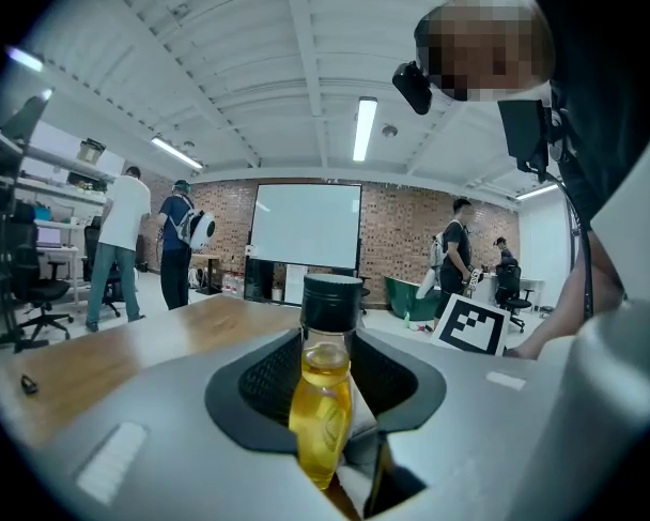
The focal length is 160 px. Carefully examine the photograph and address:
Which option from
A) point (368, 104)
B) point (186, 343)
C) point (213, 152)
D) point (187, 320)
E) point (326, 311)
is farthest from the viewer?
point (213, 152)

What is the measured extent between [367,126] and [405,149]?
4.395 feet

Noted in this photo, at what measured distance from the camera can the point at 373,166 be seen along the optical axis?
295.4 centimetres

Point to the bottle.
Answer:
(320, 420)

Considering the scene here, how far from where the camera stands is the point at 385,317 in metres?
2.60

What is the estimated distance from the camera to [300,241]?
5.531 feet

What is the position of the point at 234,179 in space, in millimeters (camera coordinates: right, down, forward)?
(-2061, -1828, 3142)

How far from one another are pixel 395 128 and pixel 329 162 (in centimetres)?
171.5

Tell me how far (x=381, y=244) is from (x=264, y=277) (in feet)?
7.47

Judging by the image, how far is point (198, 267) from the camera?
10.207 ft

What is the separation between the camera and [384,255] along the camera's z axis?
295.5 centimetres

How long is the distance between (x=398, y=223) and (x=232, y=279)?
3.32 m

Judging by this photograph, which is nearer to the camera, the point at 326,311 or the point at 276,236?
the point at 326,311

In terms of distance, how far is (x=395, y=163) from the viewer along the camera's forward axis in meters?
2.85

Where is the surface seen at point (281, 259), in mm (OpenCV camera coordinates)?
(-467, -10, 1710)

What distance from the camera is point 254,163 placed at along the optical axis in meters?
2.97

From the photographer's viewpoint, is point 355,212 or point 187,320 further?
point 355,212

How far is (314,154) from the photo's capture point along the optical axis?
2889 millimetres
